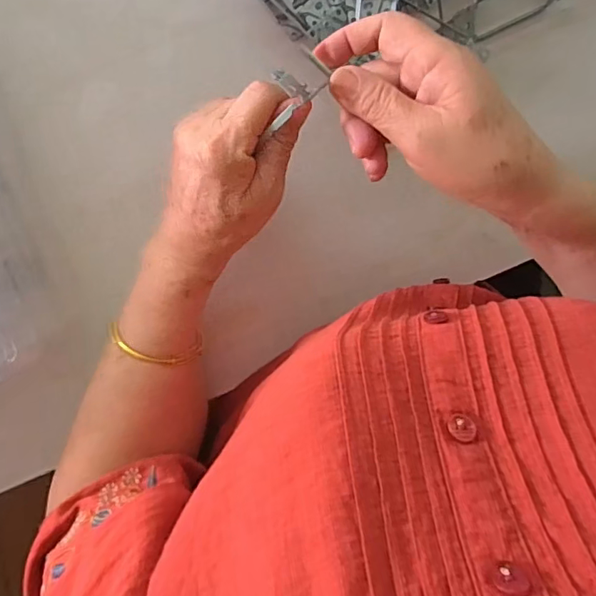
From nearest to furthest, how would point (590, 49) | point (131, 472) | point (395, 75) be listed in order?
point (395, 75), point (131, 472), point (590, 49)

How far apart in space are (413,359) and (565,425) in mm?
67

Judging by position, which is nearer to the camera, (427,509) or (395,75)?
(427,509)

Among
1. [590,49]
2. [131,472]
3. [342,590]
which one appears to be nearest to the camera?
[342,590]

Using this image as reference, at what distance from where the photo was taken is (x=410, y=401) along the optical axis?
9.49 inches

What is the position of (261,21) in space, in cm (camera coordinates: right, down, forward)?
(-3.0, -22.7, 35.4)

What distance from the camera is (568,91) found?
0.414m

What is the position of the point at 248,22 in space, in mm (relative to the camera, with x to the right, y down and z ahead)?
(-41, -226, 354)

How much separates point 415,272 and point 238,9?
265 mm

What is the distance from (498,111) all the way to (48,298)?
34.5cm

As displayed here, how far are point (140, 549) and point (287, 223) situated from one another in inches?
9.49

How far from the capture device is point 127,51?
347 mm

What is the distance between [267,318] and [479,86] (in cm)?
25.0

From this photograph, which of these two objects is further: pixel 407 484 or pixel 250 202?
pixel 250 202

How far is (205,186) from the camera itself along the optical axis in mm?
279

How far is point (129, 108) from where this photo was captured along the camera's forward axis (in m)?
0.355

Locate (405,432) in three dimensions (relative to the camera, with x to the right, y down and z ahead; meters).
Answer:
(0.047, 0.056, 0.233)

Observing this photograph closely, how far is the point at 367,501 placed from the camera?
0.214m

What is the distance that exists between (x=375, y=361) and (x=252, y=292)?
0.585ft

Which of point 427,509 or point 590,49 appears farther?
point 590,49

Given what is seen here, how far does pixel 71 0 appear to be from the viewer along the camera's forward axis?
336 mm

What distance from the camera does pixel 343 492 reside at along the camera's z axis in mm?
215

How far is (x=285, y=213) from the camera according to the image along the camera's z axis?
395mm
